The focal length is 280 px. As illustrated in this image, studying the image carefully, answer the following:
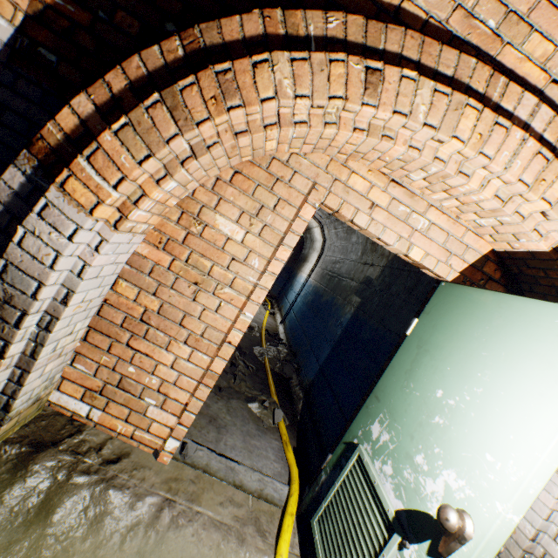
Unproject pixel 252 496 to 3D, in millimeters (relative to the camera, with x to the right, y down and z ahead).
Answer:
(-199, 1631, 2092)

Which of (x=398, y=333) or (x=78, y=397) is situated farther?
(x=398, y=333)

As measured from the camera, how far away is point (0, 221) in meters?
1.31

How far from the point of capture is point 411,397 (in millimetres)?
1706

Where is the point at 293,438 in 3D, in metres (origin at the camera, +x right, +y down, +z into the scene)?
(0.16, 1.78, 3.11)

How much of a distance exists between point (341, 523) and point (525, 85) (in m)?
2.65

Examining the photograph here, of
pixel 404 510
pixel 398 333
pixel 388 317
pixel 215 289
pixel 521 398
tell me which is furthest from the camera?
pixel 388 317

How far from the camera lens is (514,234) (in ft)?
5.37

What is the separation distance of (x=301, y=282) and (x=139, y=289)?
657 centimetres

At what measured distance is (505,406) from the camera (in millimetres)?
1197

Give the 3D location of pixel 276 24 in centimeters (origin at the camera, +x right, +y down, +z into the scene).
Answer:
(-1, -118, 129)

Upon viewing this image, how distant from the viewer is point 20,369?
1439 millimetres

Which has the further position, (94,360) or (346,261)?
(346,261)

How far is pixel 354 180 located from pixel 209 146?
0.96 metres

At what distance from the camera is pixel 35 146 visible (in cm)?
128

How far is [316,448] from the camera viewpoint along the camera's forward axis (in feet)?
9.64

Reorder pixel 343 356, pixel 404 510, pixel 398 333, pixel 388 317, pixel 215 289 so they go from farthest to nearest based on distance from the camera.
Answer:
pixel 343 356 → pixel 388 317 → pixel 398 333 → pixel 215 289 → pixel 404 510

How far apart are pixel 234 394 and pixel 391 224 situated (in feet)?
8.46

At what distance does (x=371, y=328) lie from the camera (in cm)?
323

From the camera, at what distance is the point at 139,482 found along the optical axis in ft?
5.70

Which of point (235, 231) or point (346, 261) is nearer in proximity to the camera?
point (235, 231)

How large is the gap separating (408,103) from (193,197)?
4.23 ft

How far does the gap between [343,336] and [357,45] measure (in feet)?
10.4
